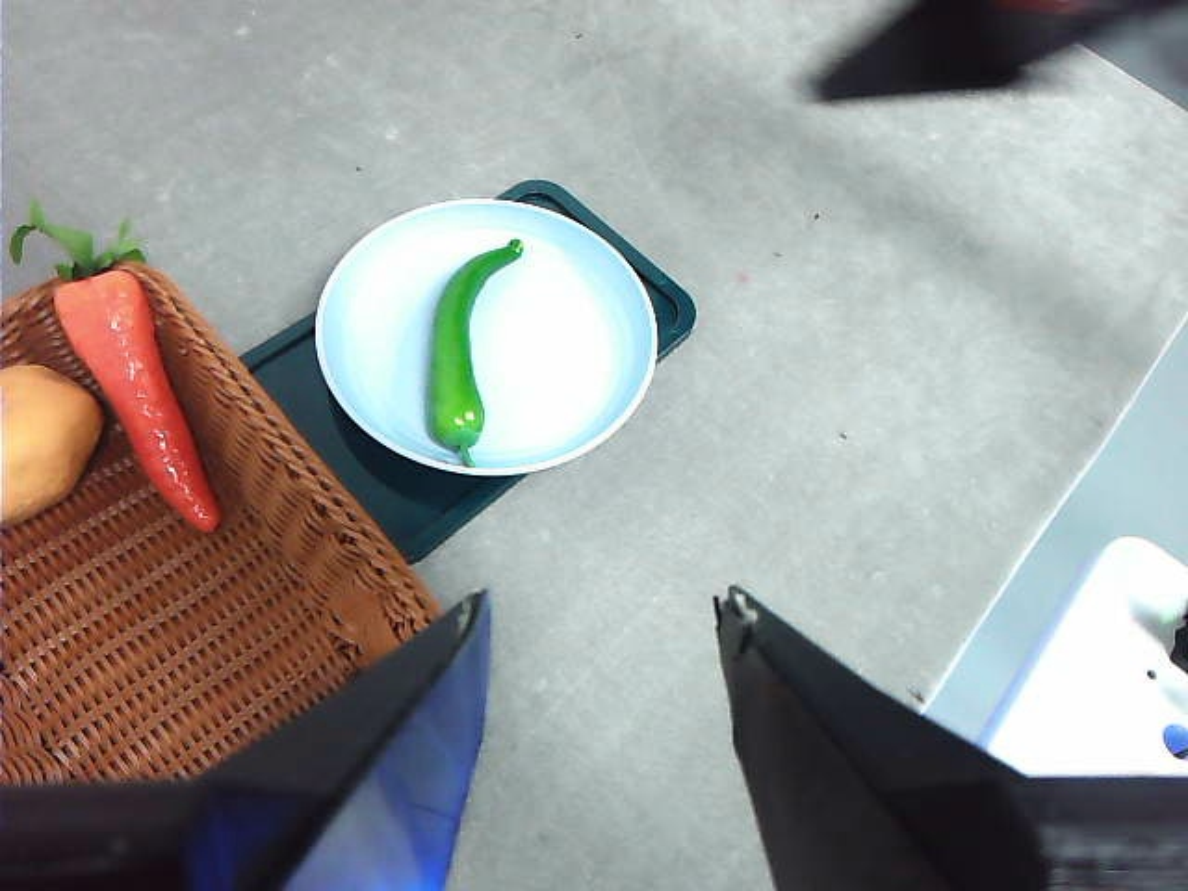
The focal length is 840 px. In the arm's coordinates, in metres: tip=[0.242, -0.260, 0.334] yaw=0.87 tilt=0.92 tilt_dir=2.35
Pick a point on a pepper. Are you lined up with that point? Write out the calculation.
Pepper: pixel (455, 403)
Spot straight below the gripper: (532, 870)
Offset right in the image ≈ -0.054 m
Offset up in the image ≈ 0.222 m
Image right, in the arm's axes = (cos(yaw), sin(yaw)) = (cos(0.87), sin(0.87)) = (0.645, 0.764)
Image up, in the arm's axes = (-sin(yaw), cos(yaw)) = (-0.764, 0.645)
Move = offset right * image right + offset up * image up = -0.054 * (0.645, 0.764) + 0.222 * (-0.764, 0.645) = (-0.204, 0.102) m
Goal = tip + move = (0.242, -0.260) + (-0.204, 0.102) = (0.038, -0.158) m
Length of the move = sqrt((-0.204)^2 + 0.102^2) = 0.228 m
Lined up (within 0.02 m)? 0.228 >= 0.02, so no
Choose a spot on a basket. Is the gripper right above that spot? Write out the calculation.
Basket: pixel (162, 641)
Spot straight below the gripper: (532, 870)
Offset right in the image ≈ -0.180 m
Offset up in the image ≈ 0.094 m
Image right, in the arm's axes = (cos(yaw), sin(yaw)) = (cos(0.87), sin(0.87)) = (0.645, 0.764)
Image up, in the arm's axes = (-sin(yaw), cos(yaw)) = (-0.764, 0.645)
Move = offset right * image right + offset up * image up = -0.180 * (0.645, 0.764) + 0.094 * (-0.764, 0.645) = (-0.188, -0.077) m
Goal = tip + move = (0.242, -0.260) + (-0.188, -0.077) = (0.054, -0.337) m
Length of the move = sqrt((-0.188)^2 + (-0.077)^2) = 0.203 m
Lined up (within 0.02 m)? 0.203 >= 0.02, so no
